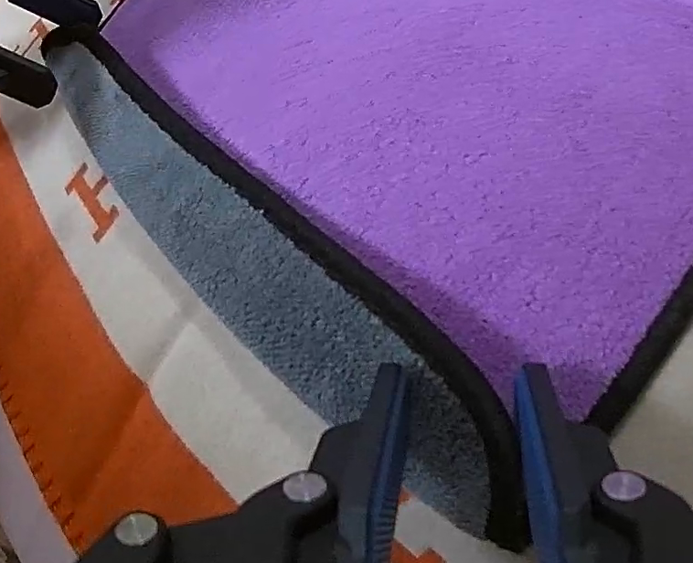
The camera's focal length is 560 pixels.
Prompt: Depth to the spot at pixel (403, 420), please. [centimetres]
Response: 10.8 cm, roughly.

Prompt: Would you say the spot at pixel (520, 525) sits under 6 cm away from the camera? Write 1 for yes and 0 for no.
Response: 0

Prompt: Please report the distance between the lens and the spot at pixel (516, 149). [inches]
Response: About 5.8 in.

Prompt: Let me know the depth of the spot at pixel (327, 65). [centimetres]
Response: 18.2 cm.

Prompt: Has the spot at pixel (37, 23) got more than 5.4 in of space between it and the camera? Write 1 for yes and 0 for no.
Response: 1

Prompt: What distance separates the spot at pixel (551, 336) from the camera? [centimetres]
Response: 13.1 cm.

